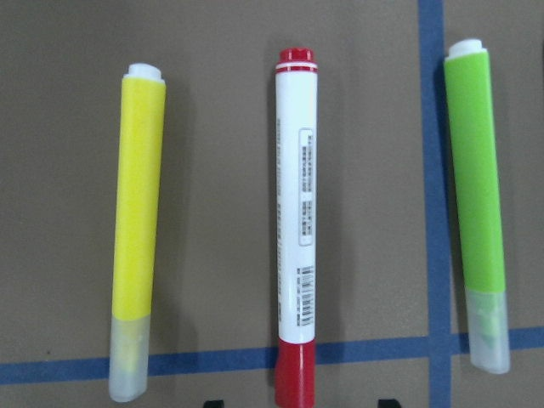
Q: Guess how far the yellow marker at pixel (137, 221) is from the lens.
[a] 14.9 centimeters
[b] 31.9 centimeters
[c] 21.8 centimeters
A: [a] 14.9 centimeters
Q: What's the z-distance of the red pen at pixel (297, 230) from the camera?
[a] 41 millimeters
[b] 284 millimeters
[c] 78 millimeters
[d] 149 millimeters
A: [d] 149 millimeters
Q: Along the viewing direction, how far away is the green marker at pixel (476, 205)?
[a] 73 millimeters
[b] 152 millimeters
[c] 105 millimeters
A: [b] 152 millimeters
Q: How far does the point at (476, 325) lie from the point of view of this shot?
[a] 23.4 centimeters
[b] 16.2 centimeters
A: [b] 16.2 centimeters
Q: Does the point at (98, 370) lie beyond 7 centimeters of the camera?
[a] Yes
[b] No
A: [a] Yes
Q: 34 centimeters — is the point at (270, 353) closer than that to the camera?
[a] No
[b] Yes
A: [b] Yes
